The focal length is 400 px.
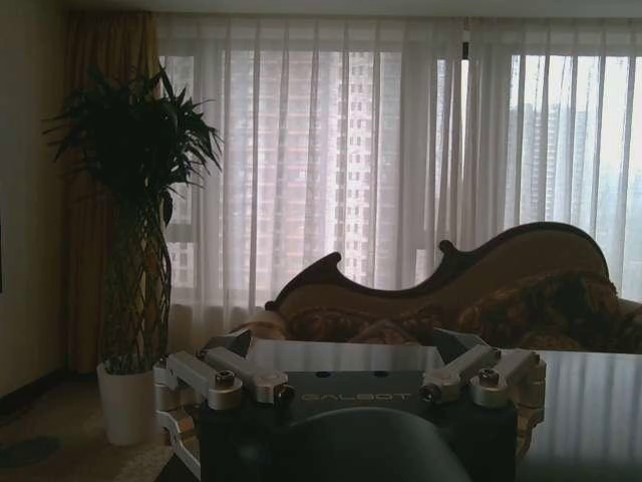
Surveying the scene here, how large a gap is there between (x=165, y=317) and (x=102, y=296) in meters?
0.773

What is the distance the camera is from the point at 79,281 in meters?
2.387

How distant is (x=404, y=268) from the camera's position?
2.525m

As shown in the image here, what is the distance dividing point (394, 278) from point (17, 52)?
242.9 cm

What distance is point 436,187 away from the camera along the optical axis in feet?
8.258

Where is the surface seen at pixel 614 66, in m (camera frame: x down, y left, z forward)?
(-1.121, -1.833, 2.450)

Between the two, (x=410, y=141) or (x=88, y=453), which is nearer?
(x=88, y=453)

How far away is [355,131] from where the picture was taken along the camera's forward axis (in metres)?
2.496

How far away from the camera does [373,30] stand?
2.462 metres

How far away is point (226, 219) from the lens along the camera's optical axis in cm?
254.1

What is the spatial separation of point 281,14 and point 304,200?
3.743ft

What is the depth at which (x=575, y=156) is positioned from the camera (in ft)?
8.143

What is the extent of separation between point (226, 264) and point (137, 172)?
928 millimetres

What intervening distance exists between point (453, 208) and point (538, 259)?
0.753 metres

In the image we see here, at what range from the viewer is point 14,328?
2.106 m

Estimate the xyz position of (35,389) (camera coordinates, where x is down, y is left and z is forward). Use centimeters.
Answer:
(81.5, 162.9, 223.2)

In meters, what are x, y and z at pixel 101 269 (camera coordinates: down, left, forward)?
(0.143, 1.337, 2.388)

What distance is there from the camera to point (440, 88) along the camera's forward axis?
8.136 ft

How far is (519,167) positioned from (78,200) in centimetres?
269.3

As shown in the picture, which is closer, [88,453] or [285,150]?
[88,453]

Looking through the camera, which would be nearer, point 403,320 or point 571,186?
point 403,320
